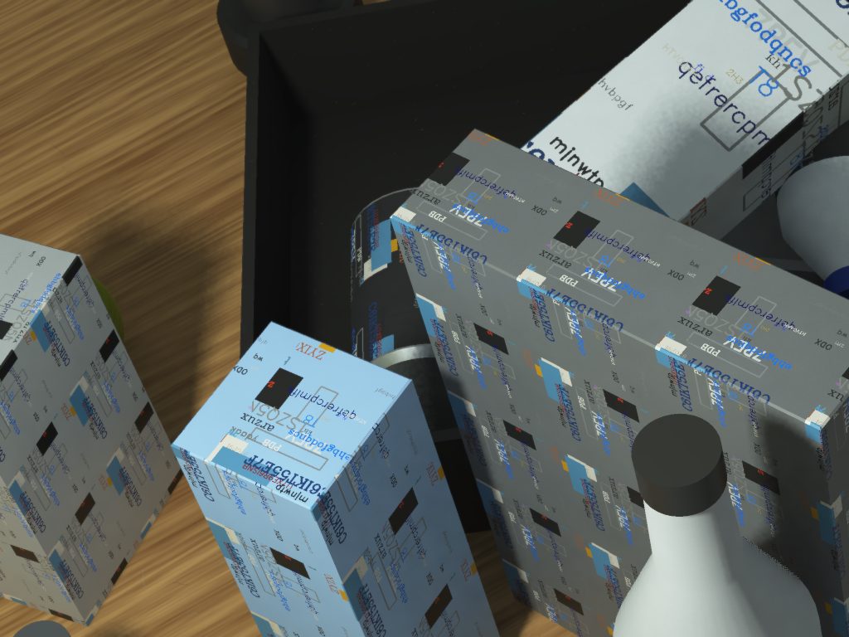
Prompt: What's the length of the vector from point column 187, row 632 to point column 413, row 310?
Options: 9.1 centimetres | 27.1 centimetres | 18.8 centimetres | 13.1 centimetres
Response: 18.8 centimetres

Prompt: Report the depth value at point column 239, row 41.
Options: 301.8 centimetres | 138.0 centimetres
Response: 138.0 centimetres

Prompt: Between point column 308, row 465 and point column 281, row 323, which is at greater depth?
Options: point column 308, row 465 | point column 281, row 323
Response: point column 281, row 323

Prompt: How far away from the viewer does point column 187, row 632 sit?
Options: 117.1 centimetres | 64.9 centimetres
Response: 117.1 centimetres

